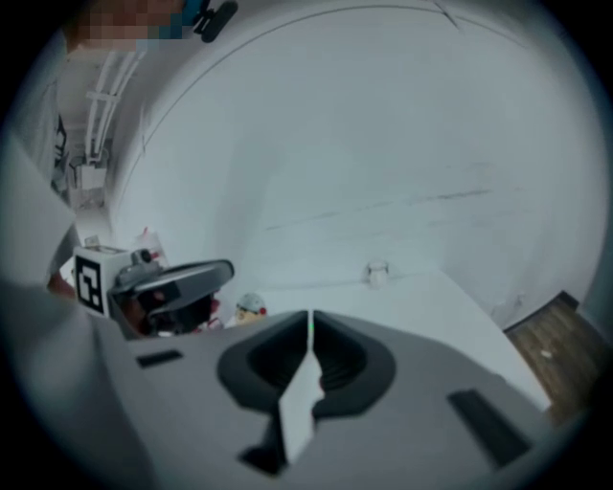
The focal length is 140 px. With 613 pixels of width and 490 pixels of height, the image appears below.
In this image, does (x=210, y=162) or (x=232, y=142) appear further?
(x=210, y=162)

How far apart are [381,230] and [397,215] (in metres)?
0.080

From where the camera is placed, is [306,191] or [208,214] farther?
[208,214]

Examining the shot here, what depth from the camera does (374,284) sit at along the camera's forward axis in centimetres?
52.5

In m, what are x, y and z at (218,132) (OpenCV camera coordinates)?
(-0.455, -0.557, 0.563)

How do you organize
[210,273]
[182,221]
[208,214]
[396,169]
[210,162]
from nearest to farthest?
[210,273] → [396,169] → [210,162] → [208,214] → [182,221]

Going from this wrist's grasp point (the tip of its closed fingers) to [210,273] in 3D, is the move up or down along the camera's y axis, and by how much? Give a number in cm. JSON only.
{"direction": "up", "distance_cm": 2.0}

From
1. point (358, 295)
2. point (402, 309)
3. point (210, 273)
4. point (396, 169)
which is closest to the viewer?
point (210, 273)

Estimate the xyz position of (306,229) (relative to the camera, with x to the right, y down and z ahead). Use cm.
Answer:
(-0.9, -5.2, 60.1)

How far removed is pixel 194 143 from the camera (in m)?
0.614

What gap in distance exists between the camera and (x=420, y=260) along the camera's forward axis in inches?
20.02

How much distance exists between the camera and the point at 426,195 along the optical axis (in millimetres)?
435

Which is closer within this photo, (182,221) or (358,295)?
(358,295)

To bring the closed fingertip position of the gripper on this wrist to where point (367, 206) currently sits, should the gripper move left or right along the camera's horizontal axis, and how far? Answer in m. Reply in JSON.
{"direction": "right", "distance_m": 0.229}

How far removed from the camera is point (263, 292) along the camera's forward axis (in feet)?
2.382

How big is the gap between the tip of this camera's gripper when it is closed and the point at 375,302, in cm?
46.8

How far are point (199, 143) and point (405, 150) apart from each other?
1.010 meters

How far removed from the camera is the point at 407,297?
17.22 inches

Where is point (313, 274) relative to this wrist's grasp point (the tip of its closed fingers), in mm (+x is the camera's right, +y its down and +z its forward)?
(33, 98, 550)

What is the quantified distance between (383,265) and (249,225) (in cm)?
62.2

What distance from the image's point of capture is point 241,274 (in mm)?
784

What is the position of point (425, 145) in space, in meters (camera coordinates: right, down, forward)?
(0.429, -0.350, 0.381)

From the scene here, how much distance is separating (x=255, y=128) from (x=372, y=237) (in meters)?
0.683

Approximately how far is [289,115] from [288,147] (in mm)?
142

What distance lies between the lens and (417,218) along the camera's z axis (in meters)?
0.470

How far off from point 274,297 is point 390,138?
82.4 centimetres

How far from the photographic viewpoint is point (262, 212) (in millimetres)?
631
